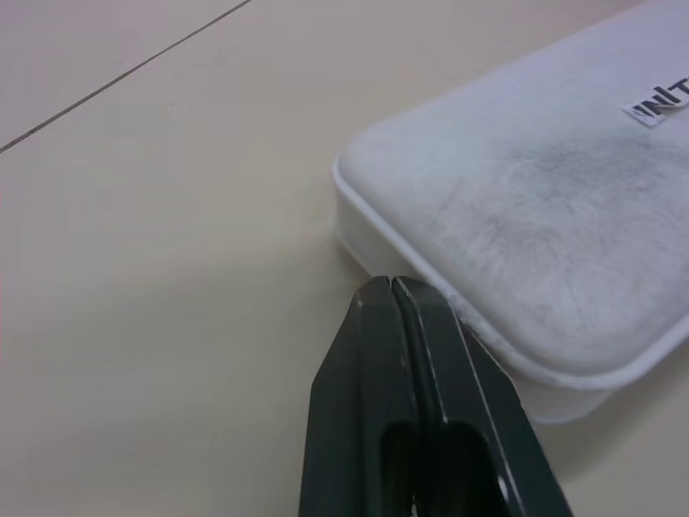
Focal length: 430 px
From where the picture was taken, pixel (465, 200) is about 9.4 cm away.
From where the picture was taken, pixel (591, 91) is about 11.7 cm away.
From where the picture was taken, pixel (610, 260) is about 8.6 cm away.
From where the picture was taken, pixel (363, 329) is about 6.8 cm away.
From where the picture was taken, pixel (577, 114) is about 11.1 cm away.
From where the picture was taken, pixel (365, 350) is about 6.4 cm away.
